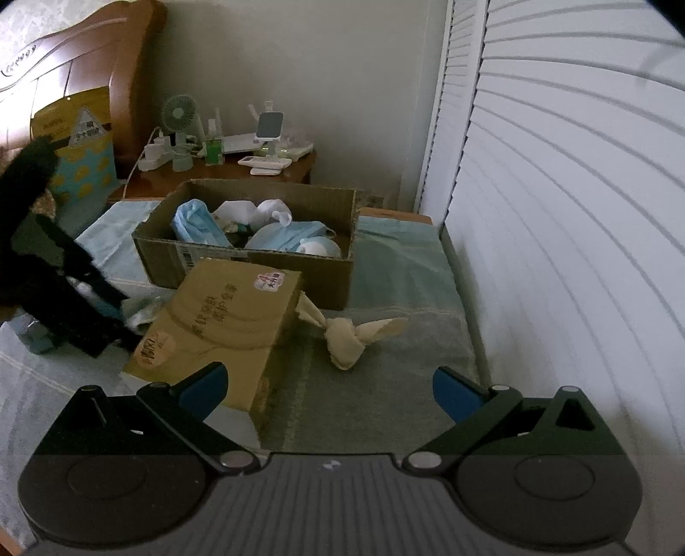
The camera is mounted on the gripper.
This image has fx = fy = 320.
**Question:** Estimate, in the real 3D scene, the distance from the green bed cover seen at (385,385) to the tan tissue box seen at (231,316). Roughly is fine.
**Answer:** around 0.13 m

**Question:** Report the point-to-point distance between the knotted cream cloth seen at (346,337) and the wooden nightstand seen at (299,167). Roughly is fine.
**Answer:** around 0.65 m

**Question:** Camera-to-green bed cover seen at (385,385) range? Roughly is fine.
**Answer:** around 0.24 m

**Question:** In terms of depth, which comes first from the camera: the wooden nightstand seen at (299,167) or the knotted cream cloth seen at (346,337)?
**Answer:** the knotted cream cloth

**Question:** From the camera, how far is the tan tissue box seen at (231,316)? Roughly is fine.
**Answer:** around 0.21 m

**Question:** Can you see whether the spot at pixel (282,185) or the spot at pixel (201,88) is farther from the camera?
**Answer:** the spot at pixel (201,88)

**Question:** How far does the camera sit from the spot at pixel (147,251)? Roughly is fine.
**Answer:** around 0.28 m

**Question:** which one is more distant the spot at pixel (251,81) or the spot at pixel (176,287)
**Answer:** the spot at pixel (251,81)

